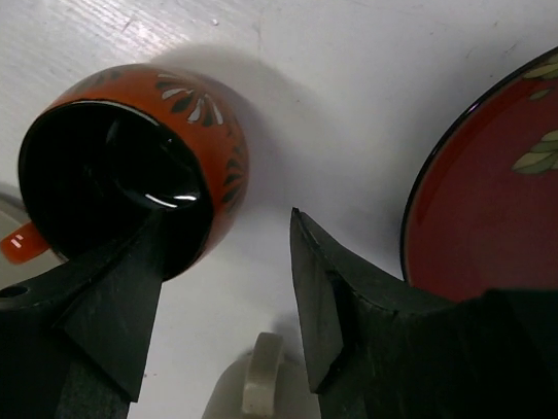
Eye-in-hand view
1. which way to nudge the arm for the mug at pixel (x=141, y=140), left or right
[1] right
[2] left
2
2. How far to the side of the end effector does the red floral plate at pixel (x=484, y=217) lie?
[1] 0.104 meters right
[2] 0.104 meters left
1
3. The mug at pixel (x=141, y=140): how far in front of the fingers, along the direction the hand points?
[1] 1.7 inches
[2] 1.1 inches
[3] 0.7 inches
1
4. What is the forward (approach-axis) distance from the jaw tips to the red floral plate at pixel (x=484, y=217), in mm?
9 millimeters
